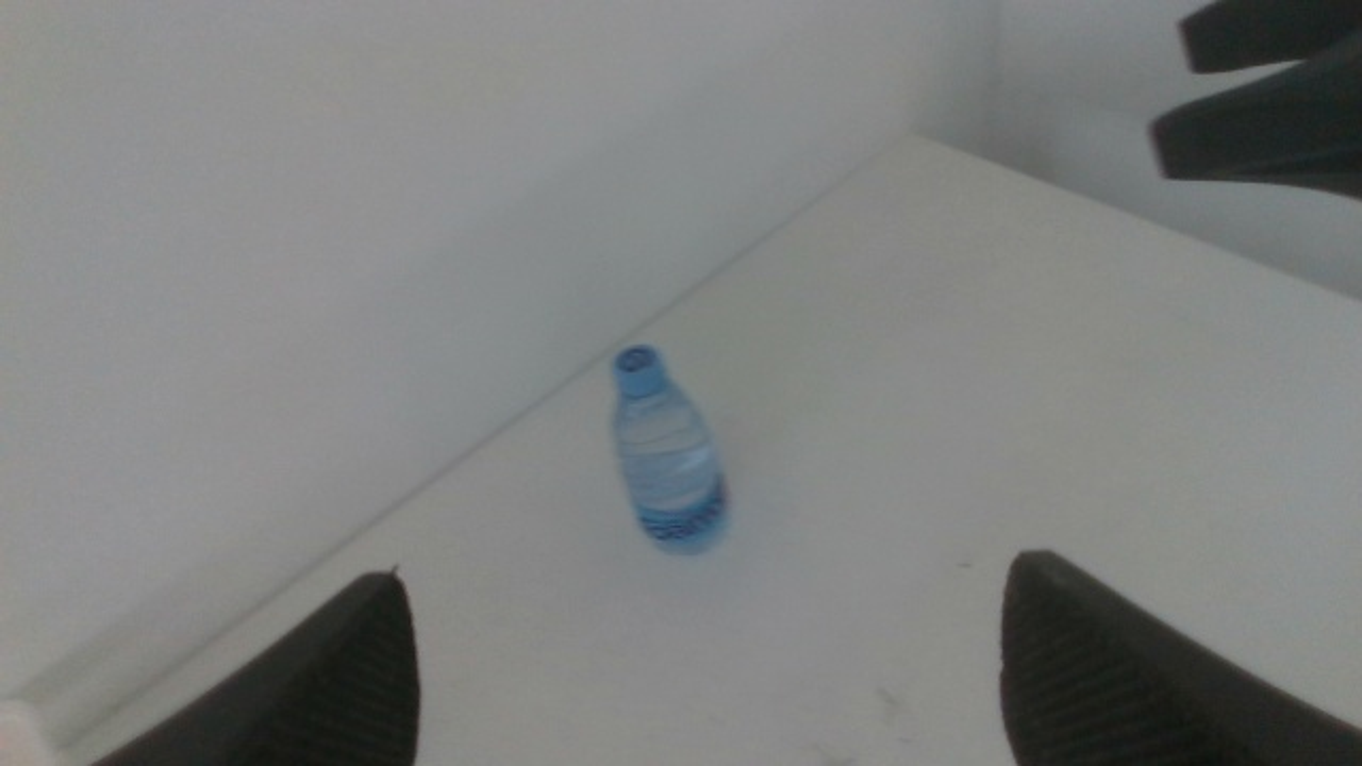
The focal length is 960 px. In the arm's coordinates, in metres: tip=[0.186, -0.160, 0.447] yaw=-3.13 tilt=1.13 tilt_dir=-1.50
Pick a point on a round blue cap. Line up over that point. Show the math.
Round blue cap: at (641, 371)
Going straight down, the gripper lands: below the image
Offset right in the image: about -0.063 m
Offset up in the image: about 0.322 m
Image right, in the arm's axes = (cos(yaw), sin(yaw)) = (cos(-3.13), sin(-3.13)) = (-1.000, -0.012)
Image up, in the arm's axes = (-sin(yaw), cos(yaw)) = (0.012, -1.000)
Move = offset right * image right + offset up * image up = -0.063 * (-1.000, -0.012) + 0.322 * (0.012, -1.000) = (0.067, -0.321) m
Target = tip + move = (0.186, -0.160) + (0.067, -0.321) = (0.253, -0.481) m
Length of the move = sqrt(0.067^2 + (-0.321)^2) = 0.328 m
Lined up already (within 0.02 m)? 0.328 >= 0.02, so no
